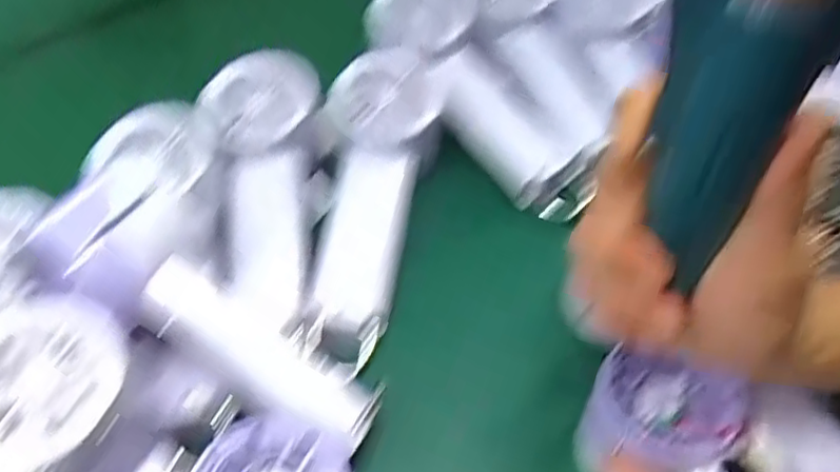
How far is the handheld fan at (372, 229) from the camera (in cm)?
41.6
